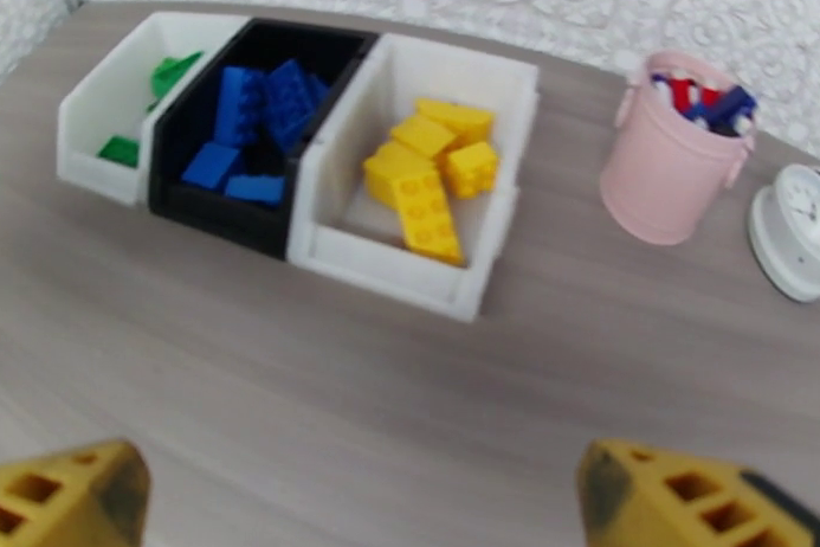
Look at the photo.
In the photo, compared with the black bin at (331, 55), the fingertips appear lower.
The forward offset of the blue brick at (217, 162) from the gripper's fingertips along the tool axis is 28 cm.
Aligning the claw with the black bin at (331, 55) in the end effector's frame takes 3 cm to the left and 4 cm up.
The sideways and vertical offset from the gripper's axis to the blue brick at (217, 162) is 11 cm to the left and 3 cm down.
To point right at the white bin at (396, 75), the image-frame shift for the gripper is up.
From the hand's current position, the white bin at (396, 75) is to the right.
